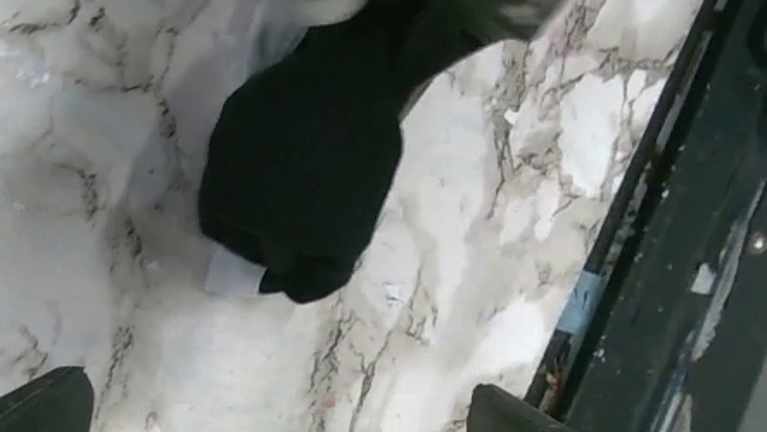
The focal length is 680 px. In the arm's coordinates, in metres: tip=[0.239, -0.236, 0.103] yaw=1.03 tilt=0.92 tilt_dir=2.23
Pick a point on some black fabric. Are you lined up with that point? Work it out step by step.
Black fabric: pixel (304, 146)
Going straight down, the gripper lands at: (164, 364)
Gap right in the picture ~ 0.026 m
Gap up in the picture ~ 0.065 m
Picture right, in the arm's axes = (cos(yaw), sin(yaw)) = (cos(1.03), sin(1.03)) = (0.515, 0.857)
Picture up, in the arm's axes = (-sin(yaw), cos(yaw)) = (-0.857, 0.515)
Move = gap right * picture right + gap up * picture up = 0.026 * (0.515, 0.857) + 0.065 * (-0.857, 0.515) = (-0.042, 0.056) m
New position = tip + move = (0.239, -0.236) + (-0.042, 0.056) = (0.197, -0.180) m
Length of the move = sqrt((-0.042)**2 + 0.056**2) = 0.070 m
Lined up (within 0.02 m)? 0.070 >= 0.02, so no
